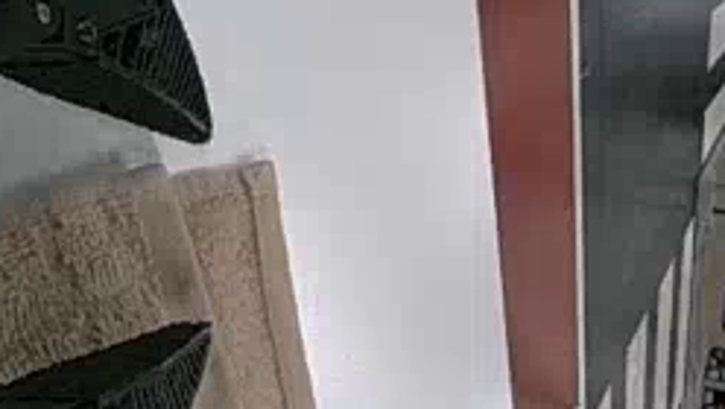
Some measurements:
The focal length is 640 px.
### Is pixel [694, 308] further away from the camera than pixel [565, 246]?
yes

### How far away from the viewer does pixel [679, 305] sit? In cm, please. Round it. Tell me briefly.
The camera is 553 cm from pixel [679, 305].

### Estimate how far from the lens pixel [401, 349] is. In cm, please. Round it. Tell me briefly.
I'd estimate 33 cm.

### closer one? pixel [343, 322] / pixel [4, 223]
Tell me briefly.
The closer one is pixel [4, 223].

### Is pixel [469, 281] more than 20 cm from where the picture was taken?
yes

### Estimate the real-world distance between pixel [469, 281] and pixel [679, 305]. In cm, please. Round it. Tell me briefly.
approx 597 cm

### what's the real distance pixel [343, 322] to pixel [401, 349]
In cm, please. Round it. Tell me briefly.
The distance is about 5 cm.

